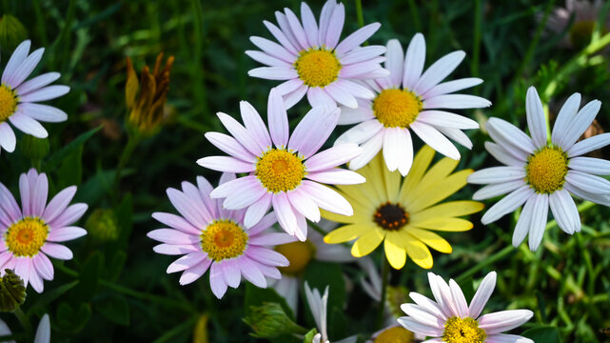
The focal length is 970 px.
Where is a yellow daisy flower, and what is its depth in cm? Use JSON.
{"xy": [403, 211], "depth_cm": 34.5}
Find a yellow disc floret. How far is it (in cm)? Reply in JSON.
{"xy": [280, 171], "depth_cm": 31.2}
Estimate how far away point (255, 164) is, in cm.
31.4
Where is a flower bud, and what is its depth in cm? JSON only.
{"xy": [270, 321], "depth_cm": 31.6}
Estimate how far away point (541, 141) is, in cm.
32.5
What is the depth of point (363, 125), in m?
0.327
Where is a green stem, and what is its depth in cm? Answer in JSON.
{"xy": [383, 292], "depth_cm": 33.9}
